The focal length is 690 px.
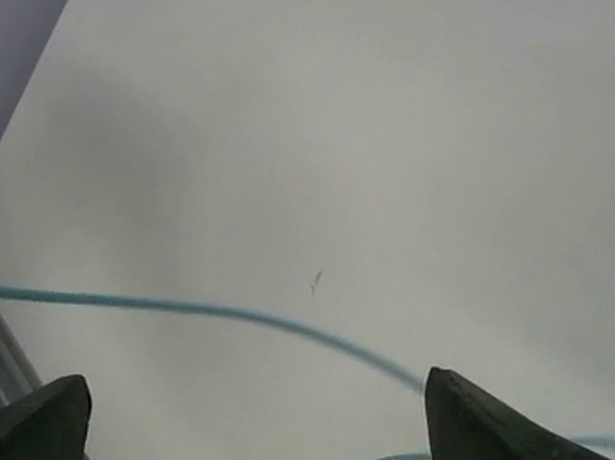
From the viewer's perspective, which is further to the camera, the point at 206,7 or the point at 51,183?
the point at 51,183

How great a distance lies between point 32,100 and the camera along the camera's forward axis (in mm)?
630

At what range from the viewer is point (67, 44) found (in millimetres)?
615

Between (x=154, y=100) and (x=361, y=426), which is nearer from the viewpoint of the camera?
(x=361, y=426)

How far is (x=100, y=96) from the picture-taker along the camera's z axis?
0.55 meters

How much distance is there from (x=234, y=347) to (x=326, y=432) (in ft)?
0.26

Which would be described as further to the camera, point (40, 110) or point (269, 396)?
point (40, 110)

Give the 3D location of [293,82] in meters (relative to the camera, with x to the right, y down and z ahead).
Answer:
(-0.009, -0.084, 0.407)

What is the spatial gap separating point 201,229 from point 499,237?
0.638 ft

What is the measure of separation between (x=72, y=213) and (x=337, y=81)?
252 mm

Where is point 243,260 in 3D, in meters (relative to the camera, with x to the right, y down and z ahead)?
(-0.037, 0.018, 0.391)

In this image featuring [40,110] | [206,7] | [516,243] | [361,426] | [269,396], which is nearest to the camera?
[516,243]

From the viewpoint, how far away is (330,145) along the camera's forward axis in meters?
0.37

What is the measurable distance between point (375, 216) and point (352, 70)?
8.8cm

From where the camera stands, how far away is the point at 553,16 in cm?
31.1

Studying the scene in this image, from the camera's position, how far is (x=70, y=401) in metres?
0.13

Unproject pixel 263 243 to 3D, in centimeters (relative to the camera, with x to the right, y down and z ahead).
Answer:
(-2.5, 0.8, 38.4)

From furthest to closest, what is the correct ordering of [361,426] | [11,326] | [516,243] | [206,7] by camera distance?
[11,326] > [206,7] > [361,426] > [516,243]

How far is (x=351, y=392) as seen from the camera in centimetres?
31.8

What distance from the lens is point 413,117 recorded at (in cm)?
34.3

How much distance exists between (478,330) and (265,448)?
0.13m

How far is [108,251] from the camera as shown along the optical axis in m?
0.48

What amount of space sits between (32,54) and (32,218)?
22.2cm
